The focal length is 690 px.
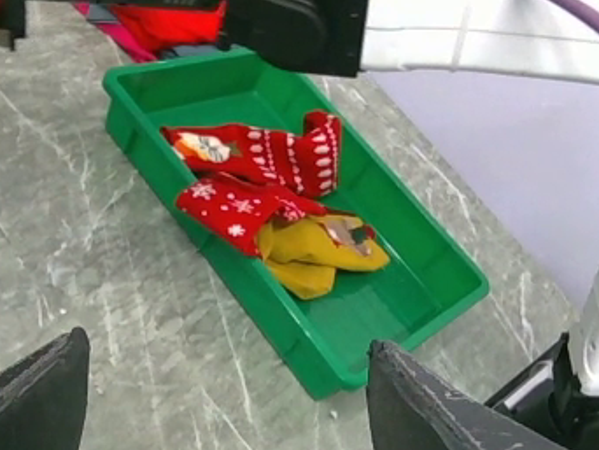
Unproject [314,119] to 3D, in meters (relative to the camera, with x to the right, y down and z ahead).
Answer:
(0.015, -0.111, 0.741)

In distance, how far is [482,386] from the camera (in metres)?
0.702

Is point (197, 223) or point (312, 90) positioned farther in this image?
point (312, 90)

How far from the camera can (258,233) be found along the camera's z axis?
61.0 cm

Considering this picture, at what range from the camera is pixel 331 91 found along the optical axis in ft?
3.003

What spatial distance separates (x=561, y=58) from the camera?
365 millimetres

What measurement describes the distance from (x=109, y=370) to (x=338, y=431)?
0.202 meters

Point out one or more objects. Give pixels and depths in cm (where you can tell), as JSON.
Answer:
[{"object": "green tray", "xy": [412, 324]}, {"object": "table", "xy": [223, 372], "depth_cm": 56.3}]

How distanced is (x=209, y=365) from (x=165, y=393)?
0.049 metres

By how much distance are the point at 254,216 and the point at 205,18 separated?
0.326 m

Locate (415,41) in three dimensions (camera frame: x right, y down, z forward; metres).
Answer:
(0.059, -0.094, 0.364)

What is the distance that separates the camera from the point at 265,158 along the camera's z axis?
0.726 meters

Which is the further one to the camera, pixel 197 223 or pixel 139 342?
pixel 197 223

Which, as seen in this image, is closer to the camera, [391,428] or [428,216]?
[391,428]

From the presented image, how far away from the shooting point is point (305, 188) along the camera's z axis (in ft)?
2.391

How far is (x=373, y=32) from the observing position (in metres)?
0.361

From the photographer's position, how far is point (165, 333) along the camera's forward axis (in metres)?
0.560

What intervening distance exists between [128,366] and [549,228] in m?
0.599
